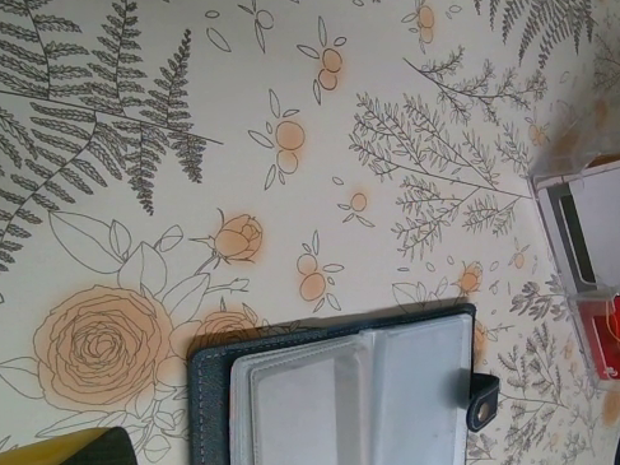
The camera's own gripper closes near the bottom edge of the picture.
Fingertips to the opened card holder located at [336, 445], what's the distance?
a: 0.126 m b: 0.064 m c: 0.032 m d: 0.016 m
a
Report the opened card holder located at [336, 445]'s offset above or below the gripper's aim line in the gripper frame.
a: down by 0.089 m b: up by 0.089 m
a
